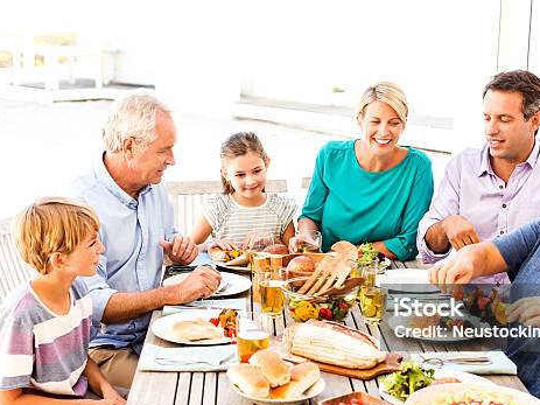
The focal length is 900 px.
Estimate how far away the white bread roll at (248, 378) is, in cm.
190.8
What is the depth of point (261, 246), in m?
3.033
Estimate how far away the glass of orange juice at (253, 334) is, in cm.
206.1
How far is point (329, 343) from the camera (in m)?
2.156
